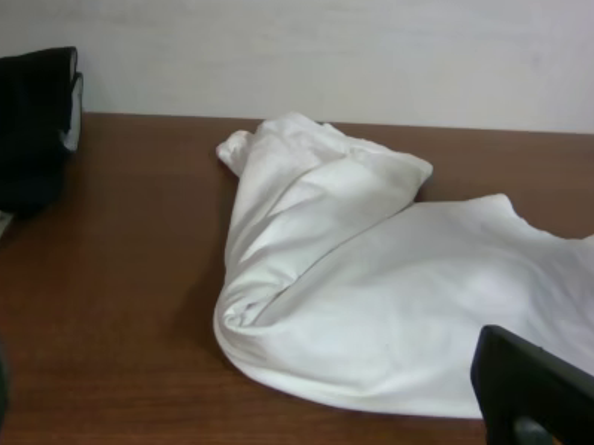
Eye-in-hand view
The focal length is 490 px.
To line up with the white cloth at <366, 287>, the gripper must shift right.
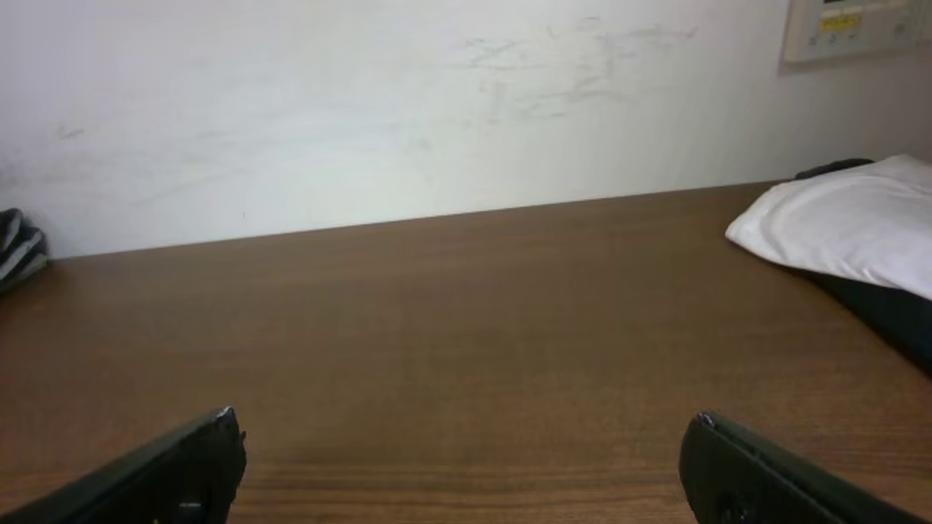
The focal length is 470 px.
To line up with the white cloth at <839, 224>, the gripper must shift right.
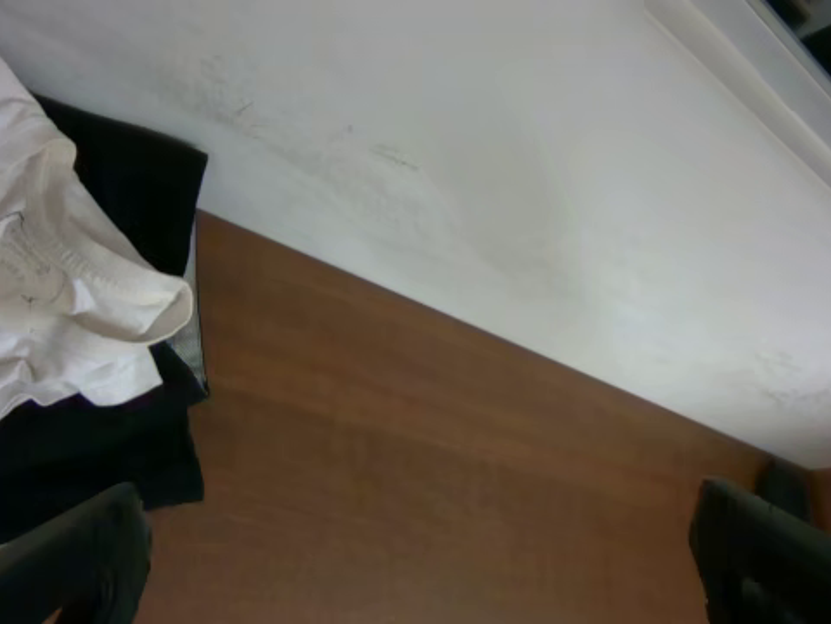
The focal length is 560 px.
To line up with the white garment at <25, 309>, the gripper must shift left.
